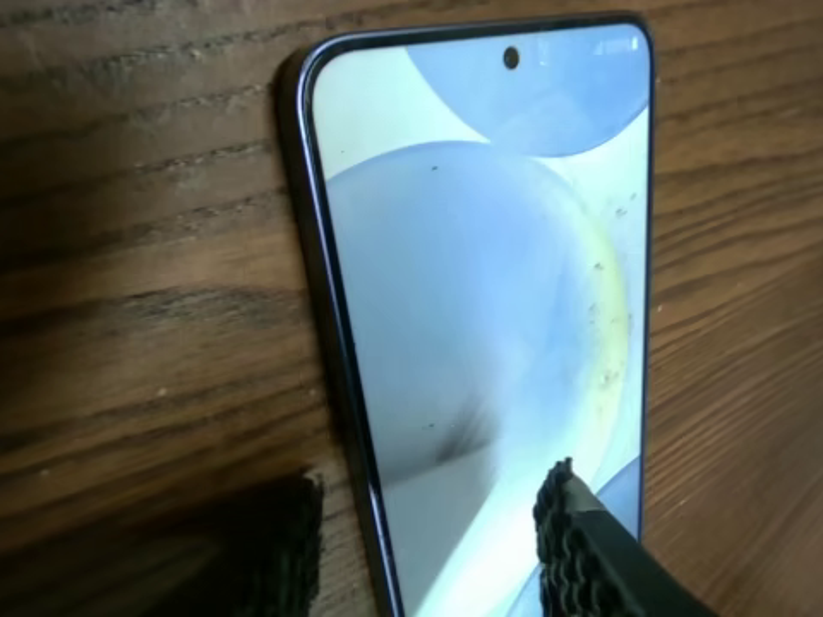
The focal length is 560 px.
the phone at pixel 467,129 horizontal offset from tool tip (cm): 1.0 right
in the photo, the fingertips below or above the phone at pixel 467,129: below
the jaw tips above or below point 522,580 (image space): above
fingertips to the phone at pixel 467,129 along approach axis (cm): 2.0
